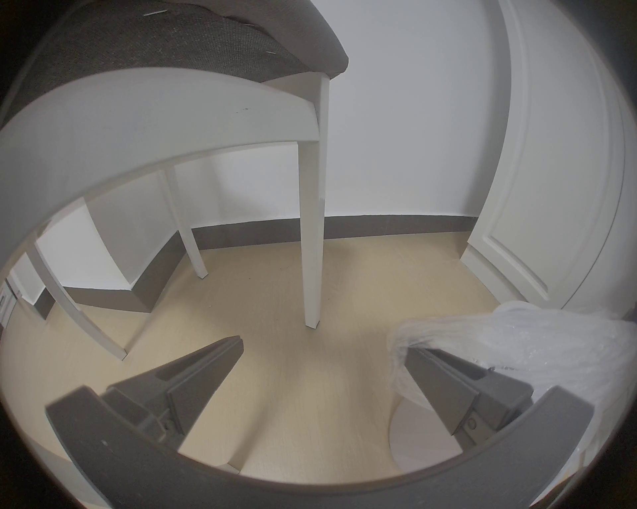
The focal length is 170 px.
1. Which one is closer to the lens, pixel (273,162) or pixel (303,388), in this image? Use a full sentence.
Pixel (273,162) and pixel (303,388) differ in depth, and the closer of them is pixel (303,388).
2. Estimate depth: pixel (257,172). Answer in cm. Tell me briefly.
Measured from the camera, pixel (257,172) is 46.6 cm away.
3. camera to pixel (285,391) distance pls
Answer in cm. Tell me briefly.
The distance from the camera to pixel (285,391) is 25.6 cm.
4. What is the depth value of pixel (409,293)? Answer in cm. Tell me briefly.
The distance between the lens and pixel (409,293) is 44.9 cm.
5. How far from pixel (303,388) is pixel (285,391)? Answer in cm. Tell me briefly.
As the crow flies, pixel (285,391) to pixel (303,388) is 3.3 cm.
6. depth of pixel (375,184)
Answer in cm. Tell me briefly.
The scene depth at pixel (375,184) is 55.5 cm.
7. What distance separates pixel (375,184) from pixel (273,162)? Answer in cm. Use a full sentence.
The vector from pixel (375,184) to pixel (273,162) has a length of 34.7 cm.
